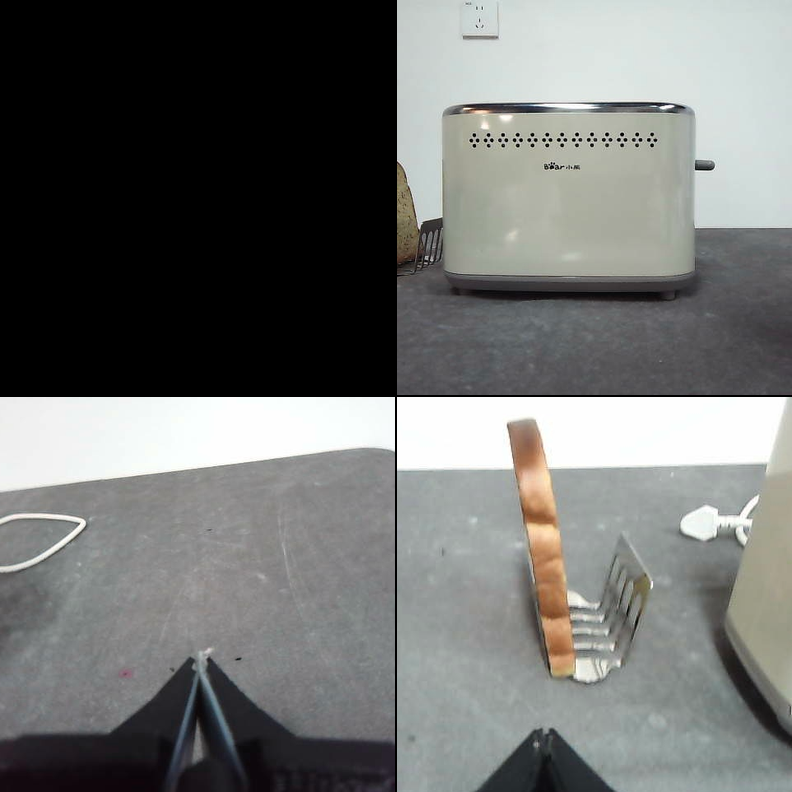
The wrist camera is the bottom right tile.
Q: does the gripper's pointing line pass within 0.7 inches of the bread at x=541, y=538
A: nope
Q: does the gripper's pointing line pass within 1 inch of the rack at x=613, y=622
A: nope
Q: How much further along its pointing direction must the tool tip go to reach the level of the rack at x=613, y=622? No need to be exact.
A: 23 centimeters
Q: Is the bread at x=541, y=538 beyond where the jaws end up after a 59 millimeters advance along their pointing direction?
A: yep
